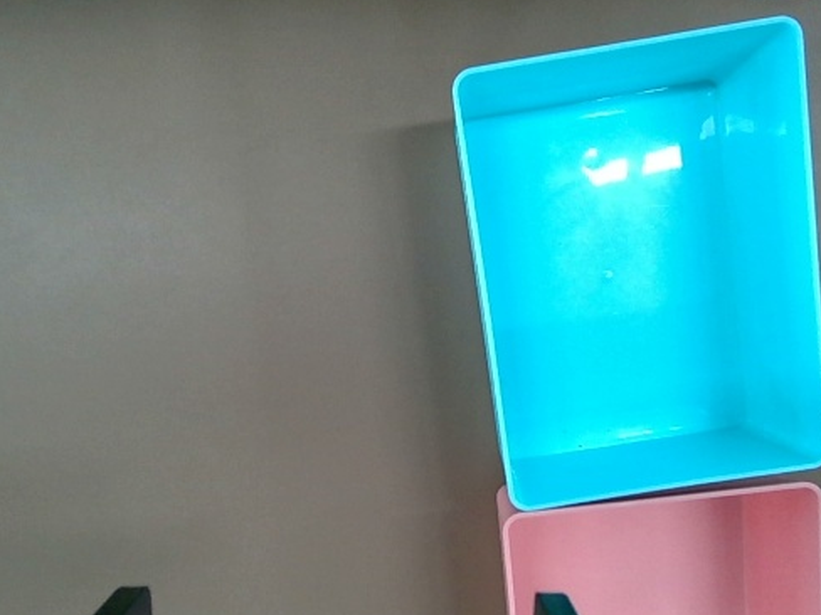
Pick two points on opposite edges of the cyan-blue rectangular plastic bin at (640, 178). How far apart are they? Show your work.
Real span: about 32.4 cm
Edges: (623, 44), (685, 487)
Span in the image = sqrt((685 - 623)^2 + (487 - 44)^2) = 447 px
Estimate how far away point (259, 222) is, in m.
0.56
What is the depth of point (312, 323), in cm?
57.2
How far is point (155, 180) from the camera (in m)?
0.56
